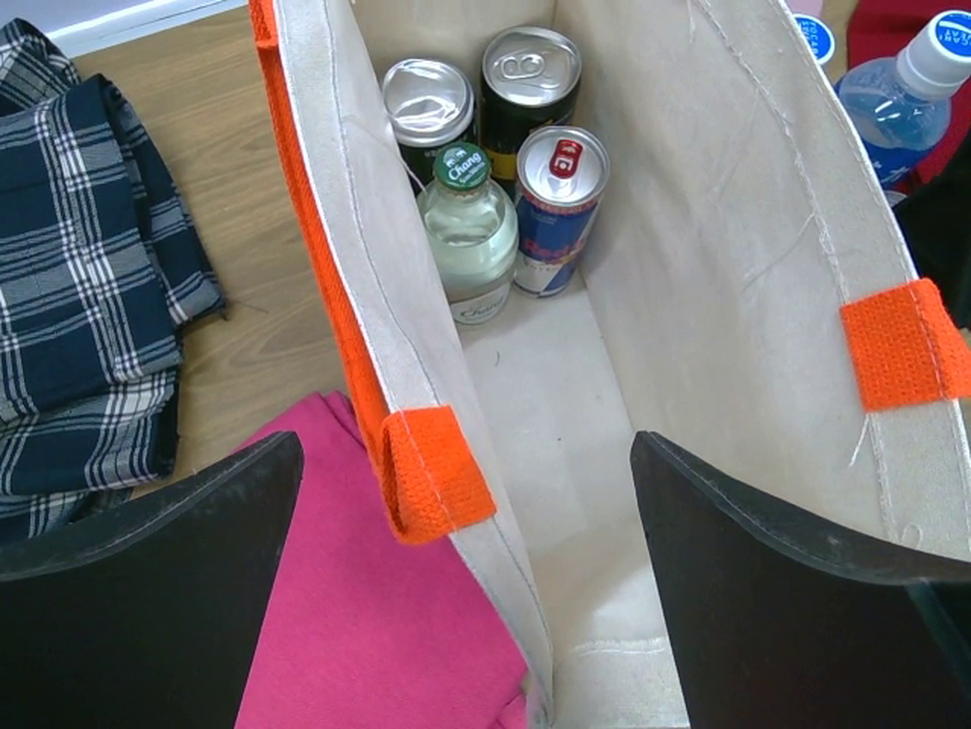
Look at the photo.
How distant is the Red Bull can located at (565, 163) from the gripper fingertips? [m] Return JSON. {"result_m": 0.228}
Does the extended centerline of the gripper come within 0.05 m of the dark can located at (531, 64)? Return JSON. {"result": true}
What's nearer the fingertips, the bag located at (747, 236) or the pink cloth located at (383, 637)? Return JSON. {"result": "bag"}
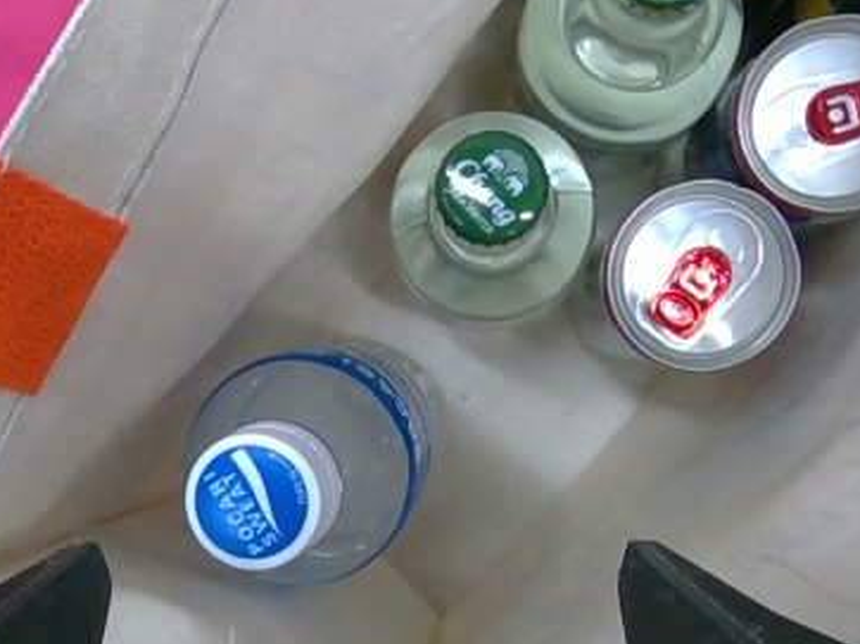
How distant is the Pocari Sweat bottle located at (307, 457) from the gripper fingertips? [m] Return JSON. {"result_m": 0.052}
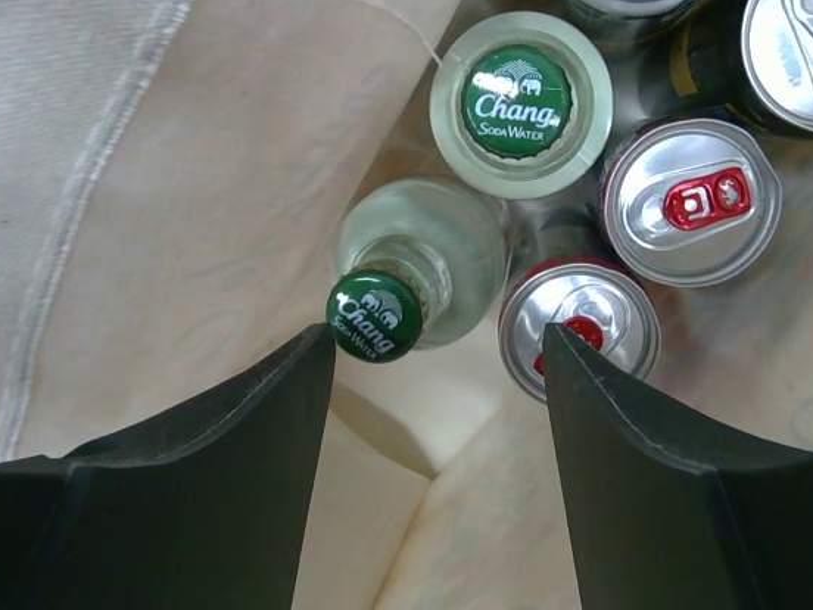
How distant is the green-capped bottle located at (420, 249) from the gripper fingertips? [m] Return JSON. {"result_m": 0.040}
